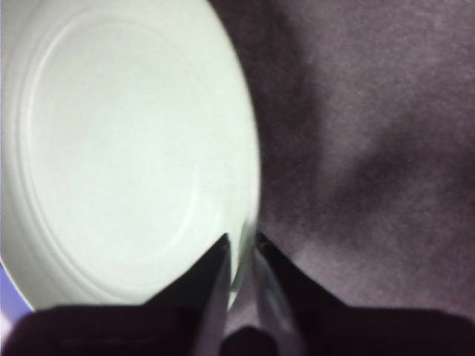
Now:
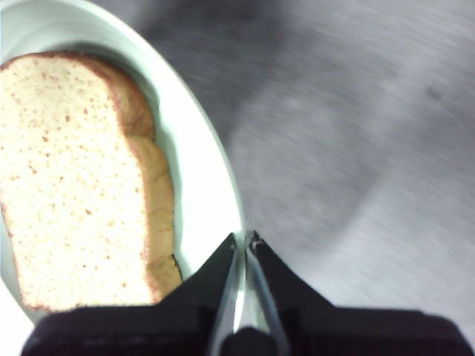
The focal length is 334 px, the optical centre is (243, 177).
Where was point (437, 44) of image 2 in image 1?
out of view
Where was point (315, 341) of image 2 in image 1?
on the gripper
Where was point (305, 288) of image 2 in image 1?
on the gripper
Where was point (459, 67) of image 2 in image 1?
out of view
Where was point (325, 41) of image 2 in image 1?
[453, 44]
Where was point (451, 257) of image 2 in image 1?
out of view
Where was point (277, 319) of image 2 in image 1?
on the gripper
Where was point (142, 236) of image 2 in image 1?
out of view
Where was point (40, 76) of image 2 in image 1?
out of view
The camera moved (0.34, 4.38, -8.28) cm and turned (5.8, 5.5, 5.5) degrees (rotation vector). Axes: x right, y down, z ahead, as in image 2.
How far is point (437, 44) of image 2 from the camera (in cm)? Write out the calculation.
In image 1: out of view, so can't triangulate
Depth ≈ 17.8 cm
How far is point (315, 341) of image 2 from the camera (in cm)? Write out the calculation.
In image 1: it moves with the camera, so can't triangulate
Depth ≈ 5.3 cm
